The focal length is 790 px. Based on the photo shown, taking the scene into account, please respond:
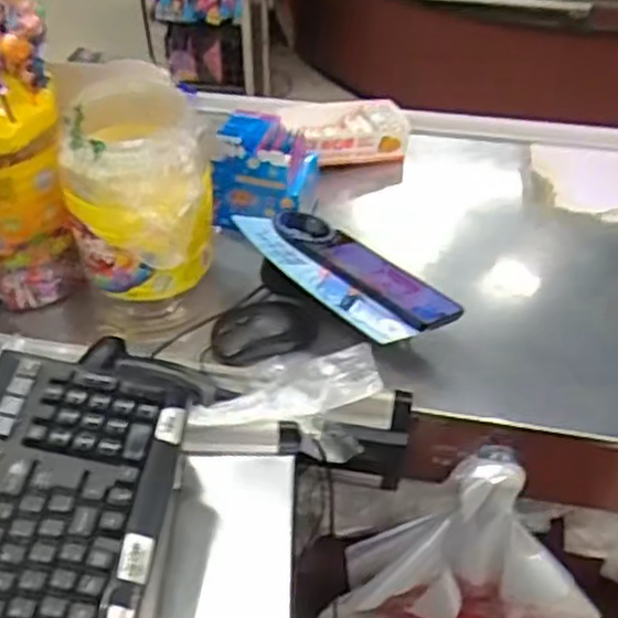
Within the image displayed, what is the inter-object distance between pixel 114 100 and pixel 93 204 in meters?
0.14

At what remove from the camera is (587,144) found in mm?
1053

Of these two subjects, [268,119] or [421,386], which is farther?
[268,119]

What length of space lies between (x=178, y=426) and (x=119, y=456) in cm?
5.7

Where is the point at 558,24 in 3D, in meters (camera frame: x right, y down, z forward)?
(0.575, -0.655, 1.853)

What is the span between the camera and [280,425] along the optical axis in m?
0.75

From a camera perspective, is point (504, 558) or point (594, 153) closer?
point (504, 558)

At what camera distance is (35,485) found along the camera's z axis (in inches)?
22.00

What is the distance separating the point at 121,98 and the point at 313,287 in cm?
27.7

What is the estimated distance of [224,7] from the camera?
2.75 meters

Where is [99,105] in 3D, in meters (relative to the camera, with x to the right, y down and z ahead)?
(-0.223, -0.217, 0.830)

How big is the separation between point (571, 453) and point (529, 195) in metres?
0.38

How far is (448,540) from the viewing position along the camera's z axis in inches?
34.84

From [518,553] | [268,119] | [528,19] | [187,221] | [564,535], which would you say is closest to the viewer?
[187,221]

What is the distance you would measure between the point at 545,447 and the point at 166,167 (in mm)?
455

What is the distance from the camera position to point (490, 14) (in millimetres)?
1935

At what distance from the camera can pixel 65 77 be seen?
0.83 metres

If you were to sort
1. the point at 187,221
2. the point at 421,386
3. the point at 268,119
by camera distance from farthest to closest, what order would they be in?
1. the point at 268,119
2. the point at 421,386
3. the point at 187,221

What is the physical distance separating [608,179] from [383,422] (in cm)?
45.4

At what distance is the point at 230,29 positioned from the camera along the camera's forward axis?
2746mm

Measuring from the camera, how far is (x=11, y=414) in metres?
0.60

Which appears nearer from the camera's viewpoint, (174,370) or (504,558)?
(174,370)

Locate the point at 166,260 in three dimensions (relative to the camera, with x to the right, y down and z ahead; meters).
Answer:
(-0.140, -0.047, 0.766)
